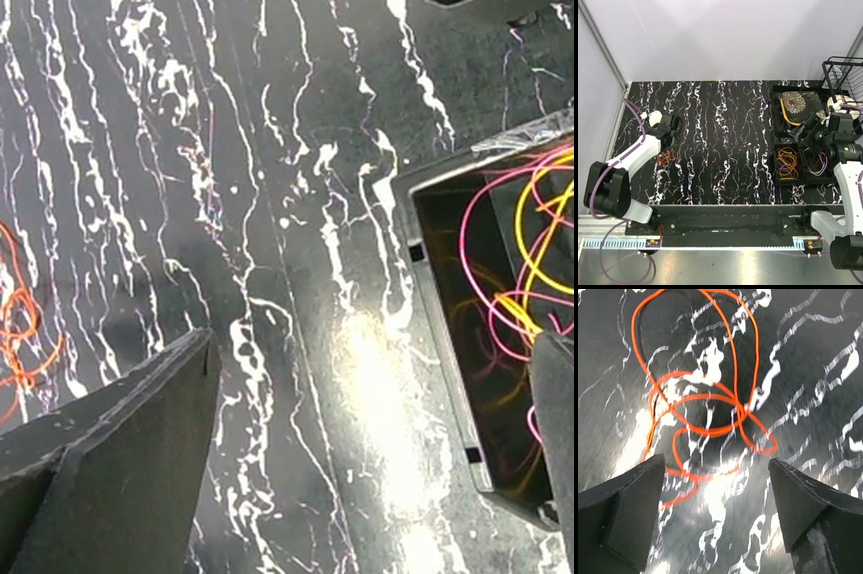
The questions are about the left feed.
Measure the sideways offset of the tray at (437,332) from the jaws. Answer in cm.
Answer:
In the left-right direction, the tray at (437,332) is displaced from the claw by 2.6 cm right.
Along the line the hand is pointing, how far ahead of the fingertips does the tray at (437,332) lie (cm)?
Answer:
In the gripper's forward direction, the gap from the tips to the tray at (437,332) measures 7.9 cm.
